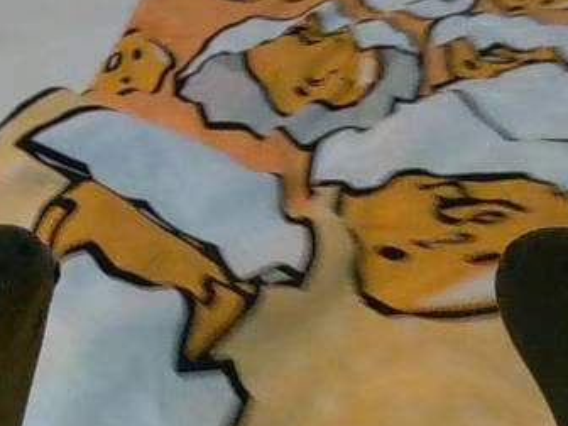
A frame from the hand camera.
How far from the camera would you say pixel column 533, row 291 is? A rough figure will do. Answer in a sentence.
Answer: It's 10 cm away.
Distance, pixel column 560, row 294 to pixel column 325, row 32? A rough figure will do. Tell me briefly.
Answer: Close to 46 cm.
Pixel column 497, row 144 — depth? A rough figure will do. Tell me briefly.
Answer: Maybe 41 cm.
